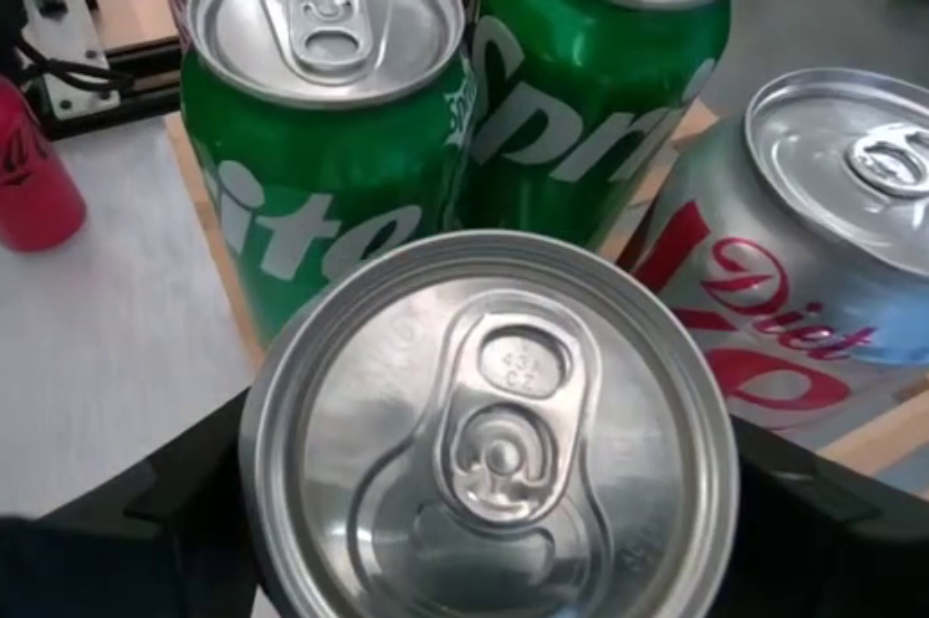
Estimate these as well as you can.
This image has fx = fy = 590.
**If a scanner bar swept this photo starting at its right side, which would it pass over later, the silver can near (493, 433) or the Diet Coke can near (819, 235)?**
The silver can

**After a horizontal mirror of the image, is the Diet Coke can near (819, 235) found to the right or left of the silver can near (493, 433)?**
Left

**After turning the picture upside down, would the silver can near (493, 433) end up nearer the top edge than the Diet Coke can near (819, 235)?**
Yes

